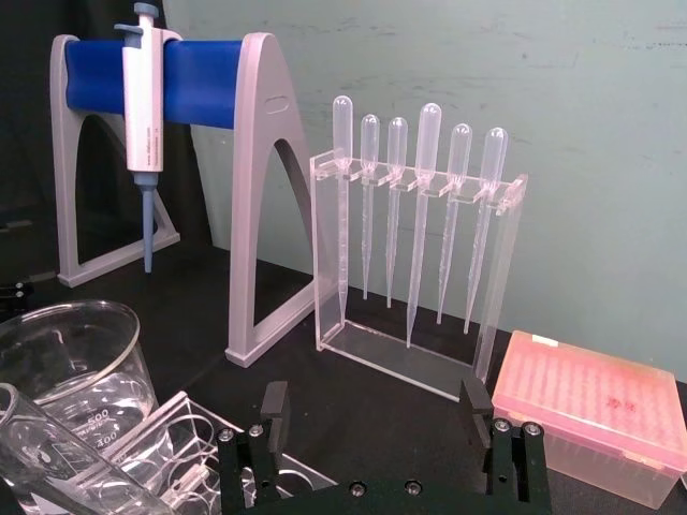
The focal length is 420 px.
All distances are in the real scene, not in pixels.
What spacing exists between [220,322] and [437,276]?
17.63 inches

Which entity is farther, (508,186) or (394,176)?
(394,176)

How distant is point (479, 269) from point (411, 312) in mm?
71

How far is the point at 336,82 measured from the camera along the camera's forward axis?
0.719m

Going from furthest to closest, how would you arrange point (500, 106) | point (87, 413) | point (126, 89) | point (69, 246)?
point (500, 106)
point (69, 246)
point (126, 89)
point (87, 413)

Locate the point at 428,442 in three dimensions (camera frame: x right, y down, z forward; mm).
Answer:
(66, 141, 322)

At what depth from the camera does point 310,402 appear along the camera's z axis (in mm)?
356

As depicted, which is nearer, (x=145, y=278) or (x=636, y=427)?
(x=636, y=427)

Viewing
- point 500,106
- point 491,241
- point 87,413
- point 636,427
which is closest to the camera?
point 87,413

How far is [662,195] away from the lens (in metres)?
0.573

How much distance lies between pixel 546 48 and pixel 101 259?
651 millimetres

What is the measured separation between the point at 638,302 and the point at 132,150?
2.377 feet

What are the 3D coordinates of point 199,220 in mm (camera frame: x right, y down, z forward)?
(-325, -86, 955)

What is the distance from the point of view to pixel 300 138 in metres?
0.376

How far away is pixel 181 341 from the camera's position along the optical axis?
1.420ft

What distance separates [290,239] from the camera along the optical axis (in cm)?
93.4

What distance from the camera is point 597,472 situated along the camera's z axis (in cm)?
28.5

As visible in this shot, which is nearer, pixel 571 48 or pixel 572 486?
pixel 572 486

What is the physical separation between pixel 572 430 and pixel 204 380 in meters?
0.300

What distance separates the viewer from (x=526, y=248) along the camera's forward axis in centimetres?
69.8

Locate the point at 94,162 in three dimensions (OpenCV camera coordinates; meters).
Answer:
(-0.480, -0.186, 0.812)

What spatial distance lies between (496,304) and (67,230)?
1.579 ft

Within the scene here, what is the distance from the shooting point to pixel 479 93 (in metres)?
0.622
